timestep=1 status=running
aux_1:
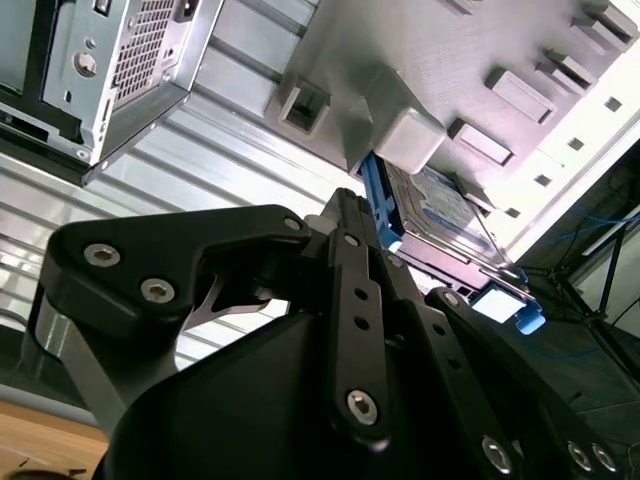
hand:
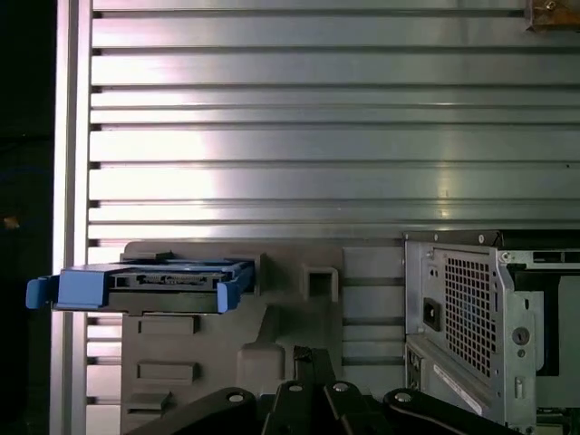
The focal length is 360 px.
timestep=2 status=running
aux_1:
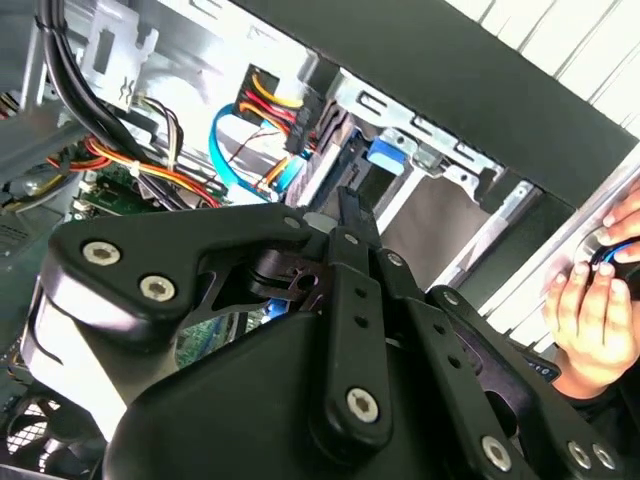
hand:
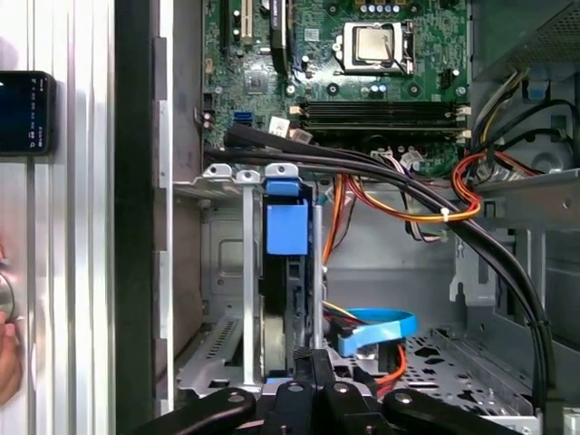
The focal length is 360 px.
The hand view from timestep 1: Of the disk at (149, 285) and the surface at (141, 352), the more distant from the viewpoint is the surface at (141, 352).
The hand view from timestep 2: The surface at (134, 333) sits 6.9 inches from the camera.
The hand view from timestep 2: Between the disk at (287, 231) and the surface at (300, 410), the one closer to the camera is the surface at (300, 410).
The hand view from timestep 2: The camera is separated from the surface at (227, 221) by 13.6 inches.
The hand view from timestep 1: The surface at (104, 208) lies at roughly 14.4 inches from the camera.
